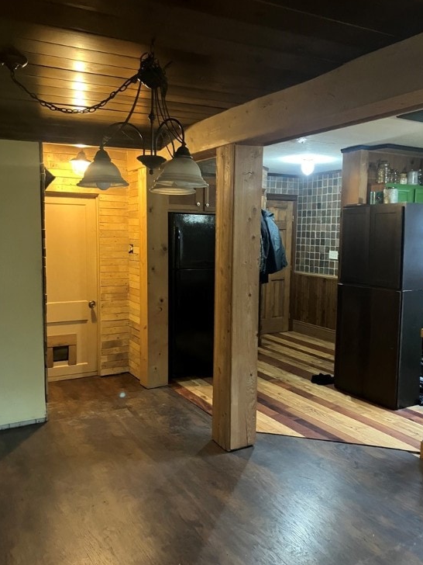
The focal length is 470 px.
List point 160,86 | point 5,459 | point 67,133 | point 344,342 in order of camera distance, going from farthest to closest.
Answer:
point 344,342, point 67,133, point 5,459, point 160,86

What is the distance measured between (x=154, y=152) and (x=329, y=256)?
4.79 m

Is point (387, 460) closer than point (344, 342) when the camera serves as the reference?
Yes

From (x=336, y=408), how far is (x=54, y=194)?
3339 mm

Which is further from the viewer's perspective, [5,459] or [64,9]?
[5,459]

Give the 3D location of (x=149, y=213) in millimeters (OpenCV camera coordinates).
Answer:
(-595, -661, 4437)

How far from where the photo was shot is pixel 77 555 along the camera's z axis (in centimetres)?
217

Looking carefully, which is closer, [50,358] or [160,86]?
[160,86]

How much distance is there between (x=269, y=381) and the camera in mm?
4889

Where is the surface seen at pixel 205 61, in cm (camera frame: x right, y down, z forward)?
(-3, -105, 223)

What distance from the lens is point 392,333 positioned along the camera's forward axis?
4.05 metres

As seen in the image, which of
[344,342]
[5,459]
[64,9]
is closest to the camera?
[64,9]

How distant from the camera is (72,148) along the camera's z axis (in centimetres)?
456

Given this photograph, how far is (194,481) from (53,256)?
2.78 m

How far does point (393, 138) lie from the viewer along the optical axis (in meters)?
4.64

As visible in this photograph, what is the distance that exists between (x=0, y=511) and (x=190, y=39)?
101 inches

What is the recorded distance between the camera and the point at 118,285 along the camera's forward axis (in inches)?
194

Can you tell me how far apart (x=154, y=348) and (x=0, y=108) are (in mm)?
2520

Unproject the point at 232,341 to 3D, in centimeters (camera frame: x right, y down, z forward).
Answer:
(15, 41, 320)

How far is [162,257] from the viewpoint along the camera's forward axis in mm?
4554

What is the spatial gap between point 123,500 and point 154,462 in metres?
0.47

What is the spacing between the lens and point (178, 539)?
2301mm

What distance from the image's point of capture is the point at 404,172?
5163mm
